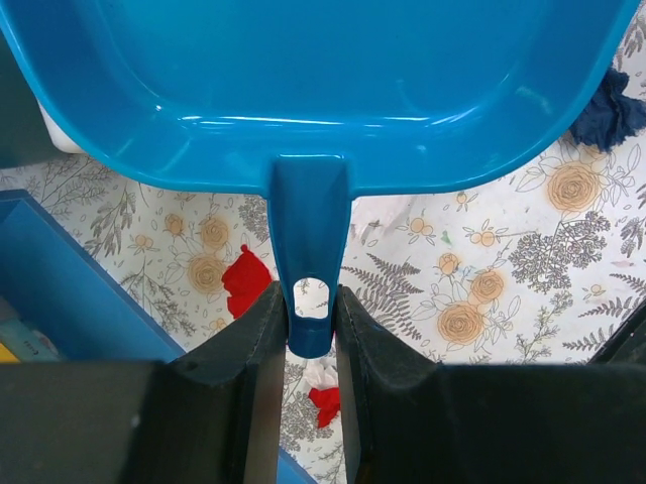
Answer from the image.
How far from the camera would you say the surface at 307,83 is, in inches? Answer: 4.1 in
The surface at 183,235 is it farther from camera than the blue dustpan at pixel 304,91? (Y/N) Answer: Y
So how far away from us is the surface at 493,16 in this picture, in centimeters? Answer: 9.3 cm
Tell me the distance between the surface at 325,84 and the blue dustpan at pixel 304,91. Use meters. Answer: 0.006 m
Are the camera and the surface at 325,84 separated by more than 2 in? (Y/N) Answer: Y
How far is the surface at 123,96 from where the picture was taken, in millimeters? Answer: 100 mm
